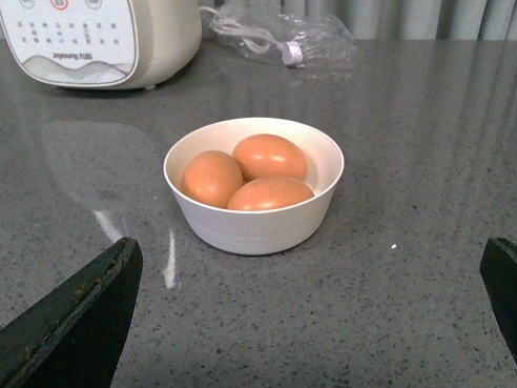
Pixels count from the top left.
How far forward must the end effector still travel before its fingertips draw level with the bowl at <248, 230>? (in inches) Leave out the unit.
4.3

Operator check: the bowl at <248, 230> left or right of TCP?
left

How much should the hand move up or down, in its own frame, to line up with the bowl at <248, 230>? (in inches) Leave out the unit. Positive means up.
-3.4

